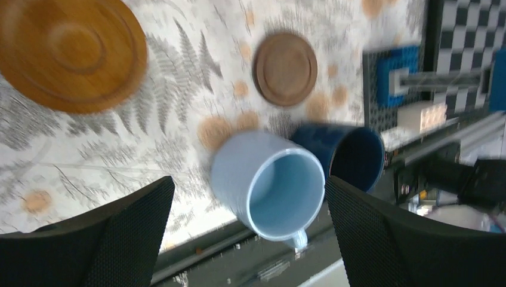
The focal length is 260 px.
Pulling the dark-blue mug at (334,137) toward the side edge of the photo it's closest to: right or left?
right
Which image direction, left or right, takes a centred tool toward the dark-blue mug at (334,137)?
right
